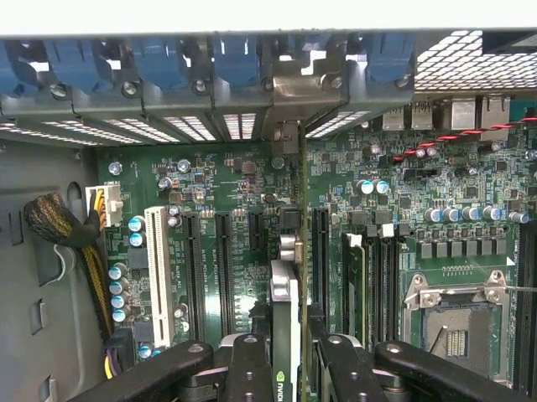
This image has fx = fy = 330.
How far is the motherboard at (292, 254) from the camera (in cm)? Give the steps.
True size ≈ 27.5 cm
Edges: (108, 254), (517, 256)
Apparent size = √((517 - 108)² + (256 - 254)²) = 409 px
Depth = focal length × true size / apparent size = 330 × 27.5 / 409 = 22.2 cm
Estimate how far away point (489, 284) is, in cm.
22.6
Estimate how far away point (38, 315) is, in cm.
15.1
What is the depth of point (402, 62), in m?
0.09
